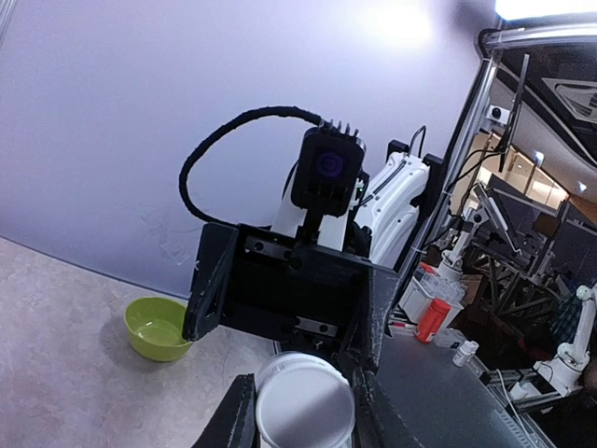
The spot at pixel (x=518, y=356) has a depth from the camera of 1.97 m.
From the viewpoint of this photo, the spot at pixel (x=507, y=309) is 3.01 m away.
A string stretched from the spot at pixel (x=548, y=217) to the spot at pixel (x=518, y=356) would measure 1.73 m.
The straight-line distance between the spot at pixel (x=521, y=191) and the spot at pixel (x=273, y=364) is 4.91 m.
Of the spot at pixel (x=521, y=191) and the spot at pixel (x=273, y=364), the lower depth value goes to the spot at pixel (x=273, y=364).
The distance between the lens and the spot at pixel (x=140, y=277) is 0.64 m.
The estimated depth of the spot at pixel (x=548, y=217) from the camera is 2.85 m.
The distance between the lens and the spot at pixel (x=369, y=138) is 0.63 m.
